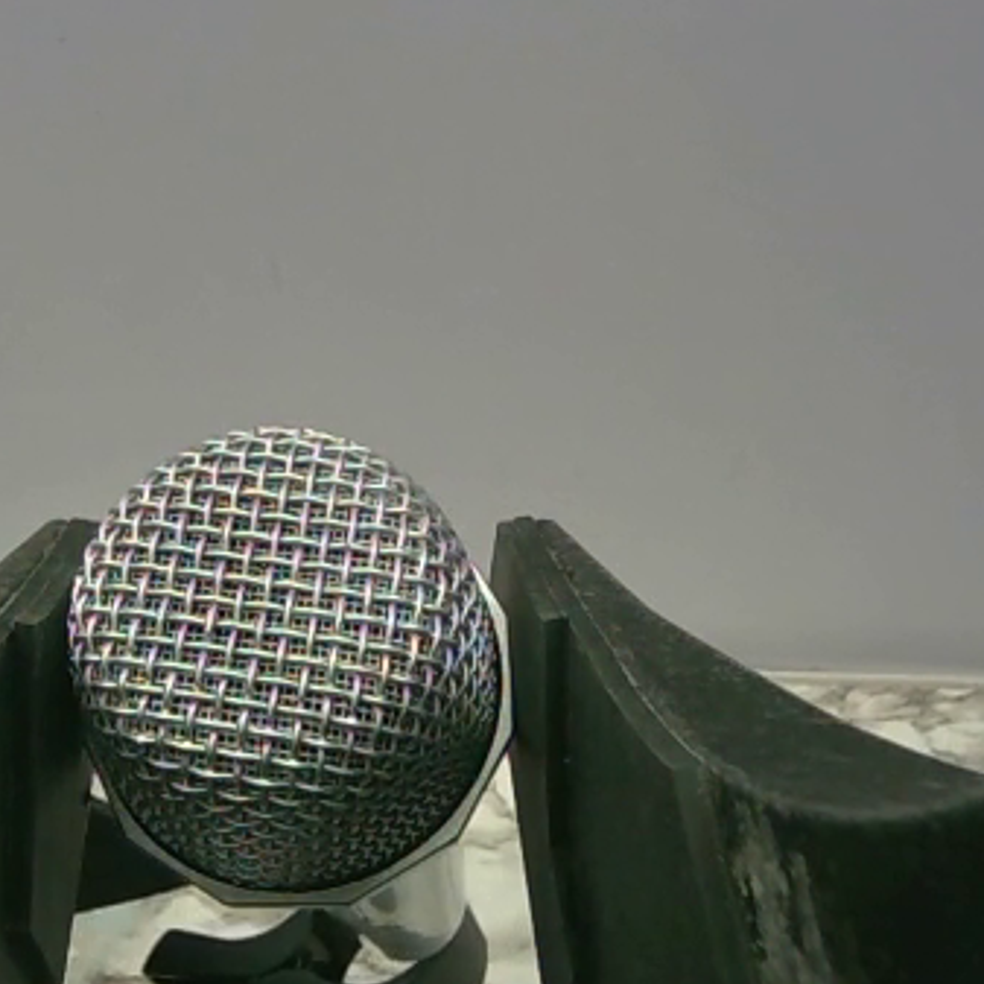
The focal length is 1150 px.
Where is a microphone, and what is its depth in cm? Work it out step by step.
Pixel: (284, 626)
Edge pixels: (219, 900), (367, 451)
Span in pixels = √((367 − 219)² + (900 − 451)²) = 473 px
Real span ≈ 4.7 cm
Depth = focal length × real span / span in pixels = 1150 × 4.7 / 473 = 11.4 cm
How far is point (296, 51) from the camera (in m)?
0.549
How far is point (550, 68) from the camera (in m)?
0.531
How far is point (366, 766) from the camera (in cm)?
10.9
